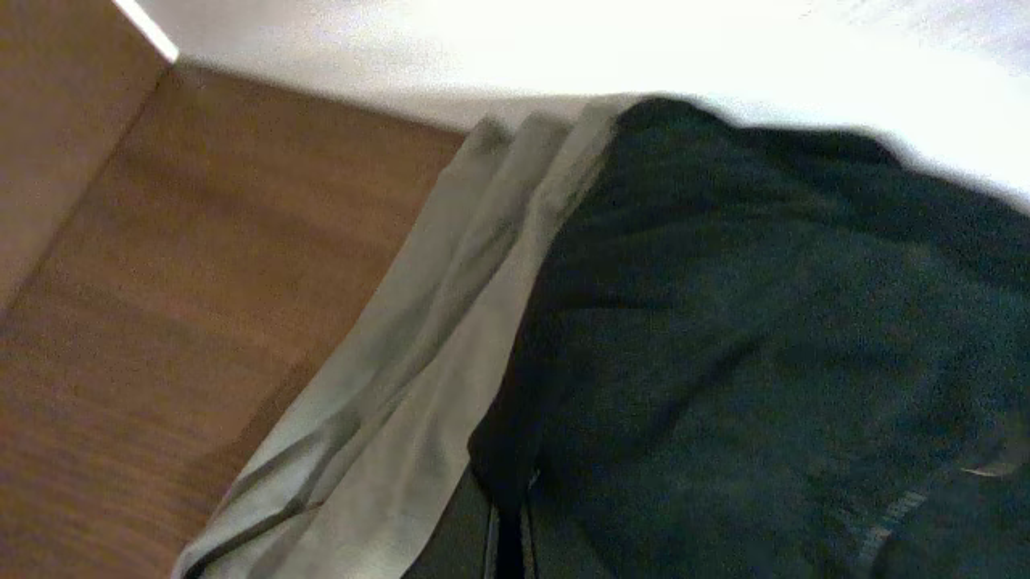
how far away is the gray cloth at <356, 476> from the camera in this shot Estimated at 21.9 cm.
